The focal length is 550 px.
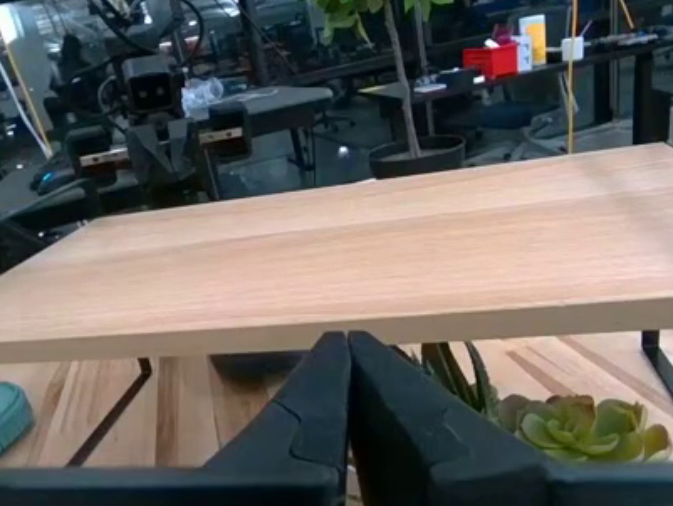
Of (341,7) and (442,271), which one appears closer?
(442,271)

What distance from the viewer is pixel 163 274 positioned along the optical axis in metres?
0.287

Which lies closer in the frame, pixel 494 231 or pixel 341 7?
pixel 494 231

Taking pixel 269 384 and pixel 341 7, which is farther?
pixel 341 7

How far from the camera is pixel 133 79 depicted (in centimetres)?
56.7

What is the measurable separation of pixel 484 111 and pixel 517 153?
378mm

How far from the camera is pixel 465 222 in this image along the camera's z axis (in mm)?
284

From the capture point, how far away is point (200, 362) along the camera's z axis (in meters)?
0.482

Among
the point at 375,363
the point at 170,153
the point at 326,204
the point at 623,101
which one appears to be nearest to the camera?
the point at 375,363

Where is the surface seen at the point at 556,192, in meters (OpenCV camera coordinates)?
(0.119, -0.033, 0.306)

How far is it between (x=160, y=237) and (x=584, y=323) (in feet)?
0.851

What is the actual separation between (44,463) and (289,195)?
26.8cm

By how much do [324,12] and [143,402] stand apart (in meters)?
0.454

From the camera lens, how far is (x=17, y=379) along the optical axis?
50.4 centimetres

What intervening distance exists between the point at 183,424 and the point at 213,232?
0.517 ft

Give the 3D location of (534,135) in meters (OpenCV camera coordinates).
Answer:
(1.334, -0.796, 3.797)

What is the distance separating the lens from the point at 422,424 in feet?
0.224

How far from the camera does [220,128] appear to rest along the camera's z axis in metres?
0.600

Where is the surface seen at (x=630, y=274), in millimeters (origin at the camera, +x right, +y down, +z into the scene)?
(105, 8, 203)

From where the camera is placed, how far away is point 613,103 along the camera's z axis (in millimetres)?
4049

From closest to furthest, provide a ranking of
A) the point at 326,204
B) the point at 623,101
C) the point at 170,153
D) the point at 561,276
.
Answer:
the point at 561,276 < the point at 326,204 < the point at 170,153 < the point at 623,101

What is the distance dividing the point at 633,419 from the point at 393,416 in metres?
0.192

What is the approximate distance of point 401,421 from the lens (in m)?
0.069
